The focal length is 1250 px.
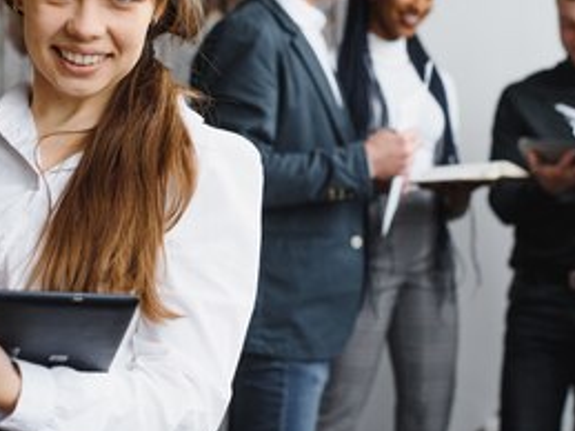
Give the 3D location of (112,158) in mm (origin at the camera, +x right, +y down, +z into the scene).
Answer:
(-181, -59, 1311)

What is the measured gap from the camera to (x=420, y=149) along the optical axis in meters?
2.91

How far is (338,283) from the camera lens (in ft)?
8.22

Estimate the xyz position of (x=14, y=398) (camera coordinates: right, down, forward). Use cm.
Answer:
(-24, 16, 114)

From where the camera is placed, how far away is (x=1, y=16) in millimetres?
3533

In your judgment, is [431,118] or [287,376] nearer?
[287,376]

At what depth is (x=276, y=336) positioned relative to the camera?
2.39 meters

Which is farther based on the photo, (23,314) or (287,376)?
(287,376)

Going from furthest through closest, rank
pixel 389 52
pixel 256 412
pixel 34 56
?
1. pixel 389 52
2. pixel 256 412
3. pixel 34 56

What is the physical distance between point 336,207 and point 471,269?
100 cm

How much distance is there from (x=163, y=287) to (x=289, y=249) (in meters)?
1.22

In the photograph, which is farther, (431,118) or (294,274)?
(431,118)

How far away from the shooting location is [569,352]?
2.77 meters

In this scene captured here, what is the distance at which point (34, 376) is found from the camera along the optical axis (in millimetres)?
1159

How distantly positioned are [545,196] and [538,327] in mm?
301

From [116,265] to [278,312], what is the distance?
3.90 ft

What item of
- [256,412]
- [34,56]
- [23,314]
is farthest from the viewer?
[256,412]

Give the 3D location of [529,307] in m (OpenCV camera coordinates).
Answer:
(0.55, 0.21, 2.80)

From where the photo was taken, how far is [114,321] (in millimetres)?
1135

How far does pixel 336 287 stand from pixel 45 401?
138 centimetres

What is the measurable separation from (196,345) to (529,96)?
185 centimetres

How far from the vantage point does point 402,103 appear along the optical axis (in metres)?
2.94

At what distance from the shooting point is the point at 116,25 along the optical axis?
131cm
